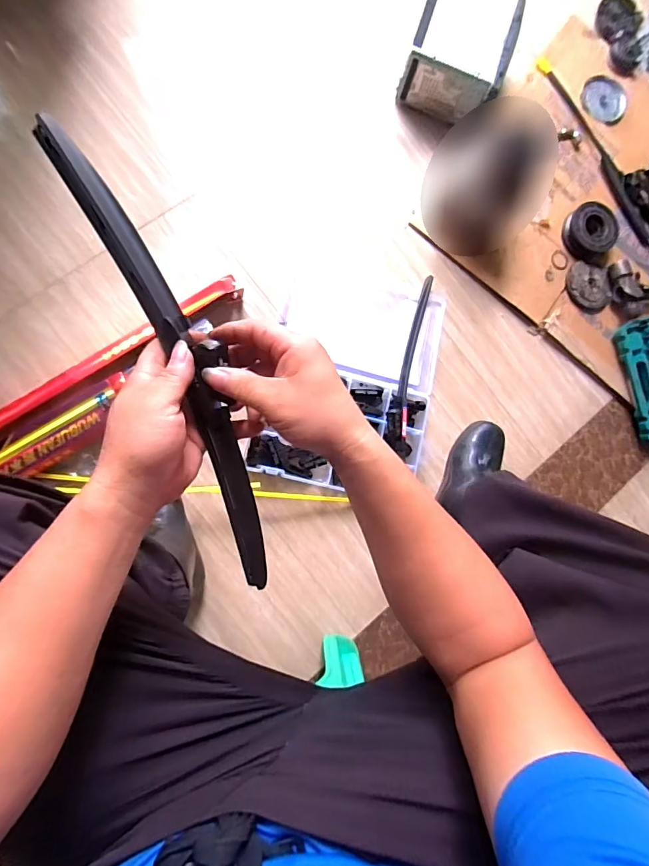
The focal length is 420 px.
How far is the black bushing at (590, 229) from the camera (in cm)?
84.1
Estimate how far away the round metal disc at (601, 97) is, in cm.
89.3
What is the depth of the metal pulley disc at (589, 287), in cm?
84.6
